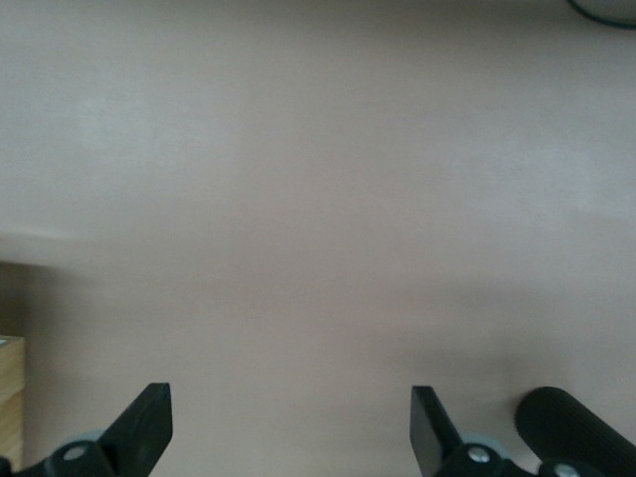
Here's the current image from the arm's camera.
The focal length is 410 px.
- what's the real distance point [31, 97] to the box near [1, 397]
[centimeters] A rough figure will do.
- ~39 cm
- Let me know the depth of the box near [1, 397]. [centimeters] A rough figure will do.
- ~52 cm
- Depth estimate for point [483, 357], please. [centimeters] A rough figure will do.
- ~58 cm
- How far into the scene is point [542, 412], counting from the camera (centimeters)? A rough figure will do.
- ~54 cm
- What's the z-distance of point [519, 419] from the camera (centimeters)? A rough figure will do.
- ~58 cm
